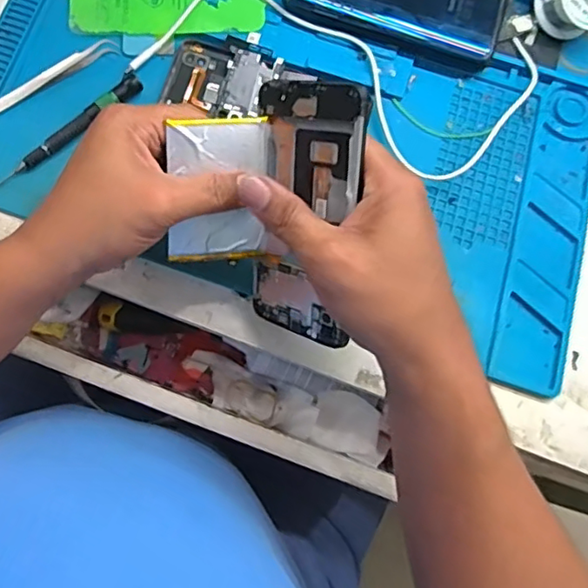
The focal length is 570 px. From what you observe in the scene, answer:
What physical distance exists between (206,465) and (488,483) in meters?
0.195

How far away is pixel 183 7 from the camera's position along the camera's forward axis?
42.9 centimetres

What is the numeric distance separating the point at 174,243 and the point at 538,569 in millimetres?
250

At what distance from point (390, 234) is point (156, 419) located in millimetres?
266

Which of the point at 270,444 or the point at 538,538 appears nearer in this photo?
the point at 538,538

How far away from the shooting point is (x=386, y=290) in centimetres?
29.4

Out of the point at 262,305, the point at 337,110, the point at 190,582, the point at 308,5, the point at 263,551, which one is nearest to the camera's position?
the point at 190,582

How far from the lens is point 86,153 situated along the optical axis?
0.304m

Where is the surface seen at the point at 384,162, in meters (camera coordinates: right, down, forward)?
(0.046, -0.072, 0.316)

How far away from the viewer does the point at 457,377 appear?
0.305 metres

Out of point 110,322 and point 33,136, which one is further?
point 110,322

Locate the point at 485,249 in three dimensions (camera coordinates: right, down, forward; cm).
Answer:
(13.6, -3.6, 45.8)

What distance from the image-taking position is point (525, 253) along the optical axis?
462mm

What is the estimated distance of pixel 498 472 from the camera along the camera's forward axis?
12.58 inches

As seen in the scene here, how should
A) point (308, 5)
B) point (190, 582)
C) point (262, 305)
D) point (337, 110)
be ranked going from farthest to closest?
point (308, 5) → point (262, 305) → point (337, 110) → point (190, 582)

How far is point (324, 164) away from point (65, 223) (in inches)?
5.97

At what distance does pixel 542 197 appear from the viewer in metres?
0.473

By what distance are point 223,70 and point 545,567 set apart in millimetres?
366

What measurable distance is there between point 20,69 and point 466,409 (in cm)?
38.5

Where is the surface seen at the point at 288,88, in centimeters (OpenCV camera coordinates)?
(-0.4, -12.0, 32.5)

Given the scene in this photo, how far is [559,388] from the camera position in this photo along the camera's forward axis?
450mm

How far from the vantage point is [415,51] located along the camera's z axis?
46.3 cm

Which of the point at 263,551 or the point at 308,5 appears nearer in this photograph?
the point at 263,551
